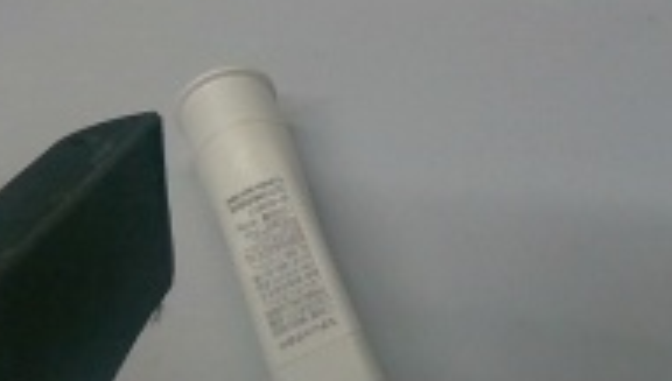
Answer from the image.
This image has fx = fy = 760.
What's the depth to the tube at (281, 263)? Roughly is fine. Spell it out. one hundred sixty-two millimetres
What's the depth to the spot at pixel (15, 152)? Roughly is fine. Spell it out. two hundred thirty millimetres
What's the depth to the spot at pixel (477, 211)? Roughly is fine. Spell it out. one hundred eighty-two millimetres
What's the depth to the spot at pixel (404, 57)? Roughly is fine. Spell it out. two hundred fourteen millimetres
What's the depth to the spot at pixel (92, 365)? Roughly is fine. Spell it out. eighty-three millimetres
What's the depth to the spot at pixel (54, 330)? Roughly is fine. Spell it out. seventy-five millimetres
